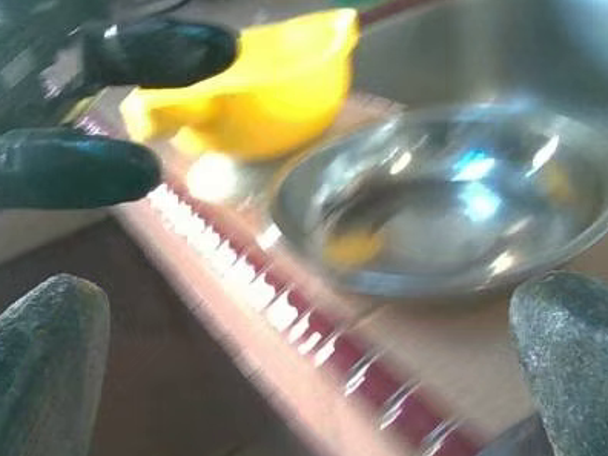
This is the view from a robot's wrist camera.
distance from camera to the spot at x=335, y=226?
0.286 m.

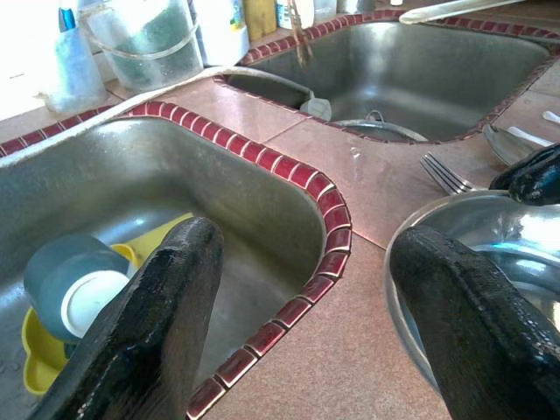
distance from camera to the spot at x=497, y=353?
0.060 m.

